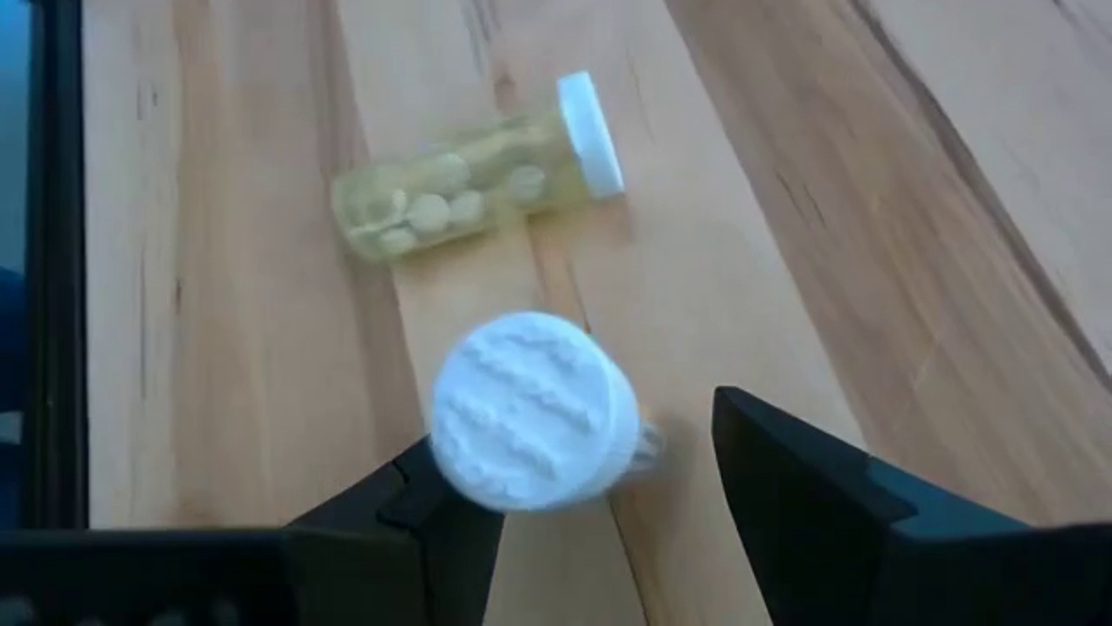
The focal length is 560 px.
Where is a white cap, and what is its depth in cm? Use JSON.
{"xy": [581, 110], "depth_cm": 11.9}
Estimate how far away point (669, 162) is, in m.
0.132
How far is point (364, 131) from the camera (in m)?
0.155
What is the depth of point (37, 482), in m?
0.147
